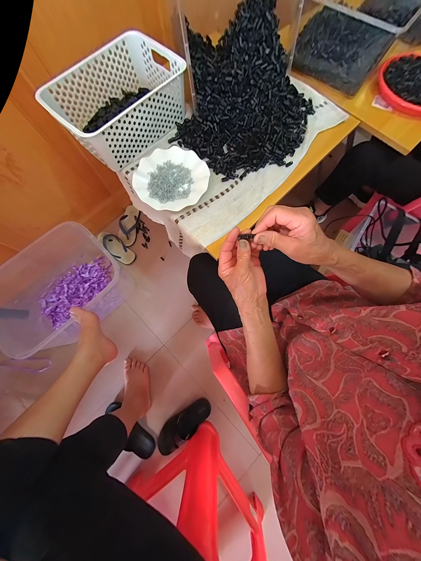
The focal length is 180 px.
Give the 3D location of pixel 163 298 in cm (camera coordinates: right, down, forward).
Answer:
(-23.1, 8.8, 91.5)

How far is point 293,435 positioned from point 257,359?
0.112m

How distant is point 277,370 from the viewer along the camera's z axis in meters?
0.340

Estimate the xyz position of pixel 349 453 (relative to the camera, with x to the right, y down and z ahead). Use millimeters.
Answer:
(137, 171, 183)

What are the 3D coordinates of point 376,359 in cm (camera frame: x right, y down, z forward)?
(20.3, 9.7, 22.6)

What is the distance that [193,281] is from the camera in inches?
21.57

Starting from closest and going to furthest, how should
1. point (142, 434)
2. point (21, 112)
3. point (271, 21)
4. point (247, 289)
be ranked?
point (247, 289) → point (271, 21) → point (21, 112) → point (142, 434)

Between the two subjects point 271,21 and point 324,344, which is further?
point 271,21

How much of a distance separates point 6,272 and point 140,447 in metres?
0.867

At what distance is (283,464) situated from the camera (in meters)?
0.235

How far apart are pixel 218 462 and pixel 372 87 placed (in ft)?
4.187

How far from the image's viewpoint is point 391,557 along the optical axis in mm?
122

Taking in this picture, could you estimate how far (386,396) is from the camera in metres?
0.190

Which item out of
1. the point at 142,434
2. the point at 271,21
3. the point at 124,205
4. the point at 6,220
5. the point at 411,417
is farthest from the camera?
the point at 124,205

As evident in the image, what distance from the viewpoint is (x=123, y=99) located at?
52.1 centimetres

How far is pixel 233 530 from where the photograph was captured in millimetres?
640

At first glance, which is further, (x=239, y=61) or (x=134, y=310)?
(x=134, y=310)

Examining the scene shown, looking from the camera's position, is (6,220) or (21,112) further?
(6,220)

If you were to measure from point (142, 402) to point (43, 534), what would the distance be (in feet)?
1.445

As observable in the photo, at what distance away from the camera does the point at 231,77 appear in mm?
474

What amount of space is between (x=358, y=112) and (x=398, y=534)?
883 millimetres

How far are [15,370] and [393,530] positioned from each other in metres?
1.220

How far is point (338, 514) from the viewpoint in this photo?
143 millimetres
